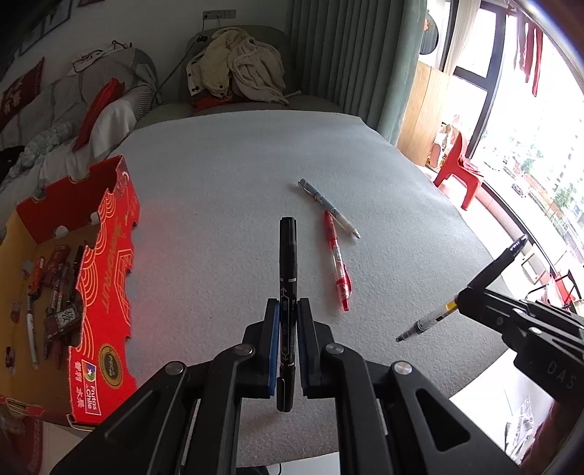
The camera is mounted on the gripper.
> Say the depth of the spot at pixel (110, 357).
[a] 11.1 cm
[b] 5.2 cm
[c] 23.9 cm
[a]
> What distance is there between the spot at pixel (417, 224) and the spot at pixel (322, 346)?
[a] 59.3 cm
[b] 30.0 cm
[b]
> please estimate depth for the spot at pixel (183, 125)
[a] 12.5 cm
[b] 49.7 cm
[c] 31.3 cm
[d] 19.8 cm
[b]
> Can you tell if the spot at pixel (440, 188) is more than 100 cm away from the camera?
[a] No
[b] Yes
[b]
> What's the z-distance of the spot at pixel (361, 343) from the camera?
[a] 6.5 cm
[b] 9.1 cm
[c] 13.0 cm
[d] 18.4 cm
[d]
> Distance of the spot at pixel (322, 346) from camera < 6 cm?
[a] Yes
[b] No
[b]
